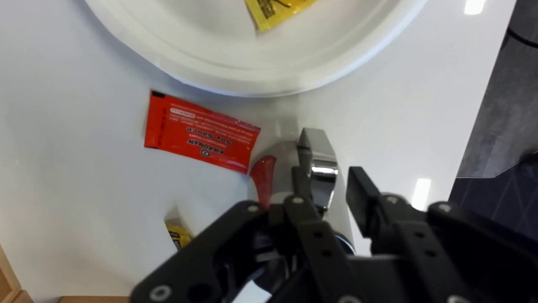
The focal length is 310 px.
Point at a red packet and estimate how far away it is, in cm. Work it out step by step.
Position in the image: (189, 131)
Opposite edges: (147, 118), (251, 149)
Apparent size = sqrt((251 - 147)^2 + (149 - 118)^2) = 109 px
Actual size ≈ 8.3 cm
Distance = focal length * actual size / apparent size = 310 * 8.3 / 109 = 23.6 cm
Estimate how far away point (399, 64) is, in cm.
21.4
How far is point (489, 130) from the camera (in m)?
1.148
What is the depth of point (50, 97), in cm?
23.5
